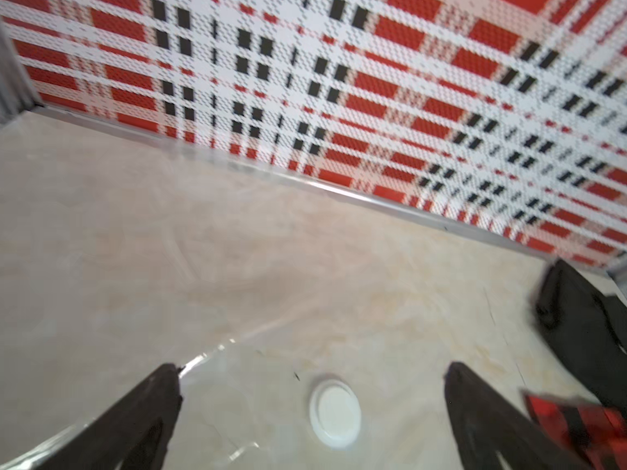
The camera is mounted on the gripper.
vertical distance from gripper axis to the valve (gripper frame)?
1: 207 millimetres down 2: 207 millimetres up
1

If you want to line up with the valve, is it a left or a right move?
1: left 2: right
2

Report the distance the valve lies ahead of the fingertips along the gripper's heading.
1: 32 millimetres 2: 59 millimetres 3: 18 millimetres 4: 108 millimetres
4

